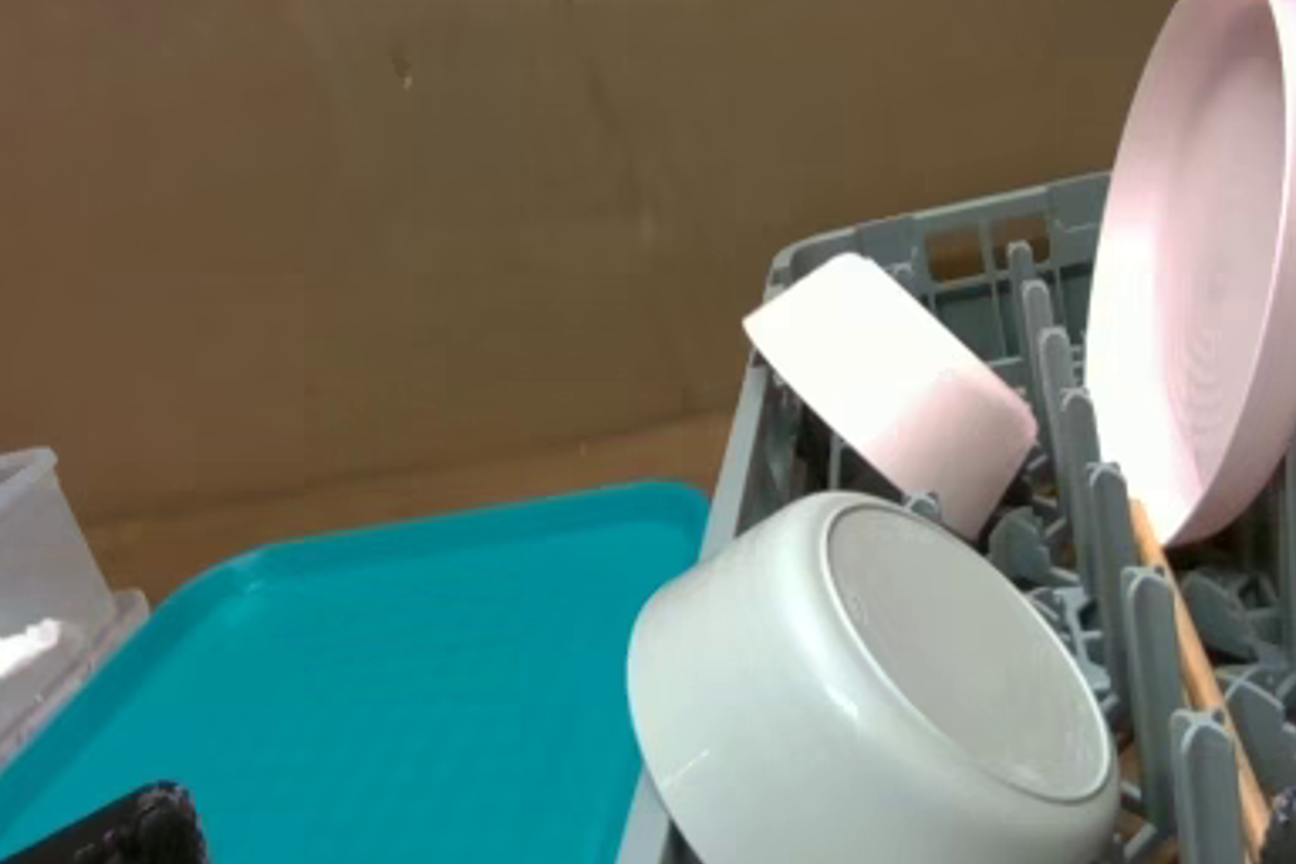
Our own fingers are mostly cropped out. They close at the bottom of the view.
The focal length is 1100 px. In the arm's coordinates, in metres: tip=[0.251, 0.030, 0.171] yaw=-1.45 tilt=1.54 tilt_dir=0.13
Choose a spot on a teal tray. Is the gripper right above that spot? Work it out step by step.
Teal tray: at (366, 686)
Going straight down, the gripper lands: below the picture
Gap right in the picture ≈ -0.215 m
Gap up in the picture ≈ 0.311 m
Picture right, in the arm's axes = (cos(yaw), sin(yaw)) = (cos(-1.45), sin(-1.45)) = (0.121, -0.993)
Picture up, in the arm's axes = (-sin(yaw), cos(yaw)) = (0.993, 0.121)
Move = gap right × picture right + gap up × picture up = -0.215 × (0.121, -0.993) + 0.311 × (0.993, 0.121) = (0.283, 0.251) m
Goal = tip + move = (0.251, 0.030) + (0.283, 0.251) = (0.534, 0.281) m
Distance to move = √(0.283² + 0.251²) = 0.378 m
Lined up (within 0.02 m)? 0.378 ≥ 0.02, so no
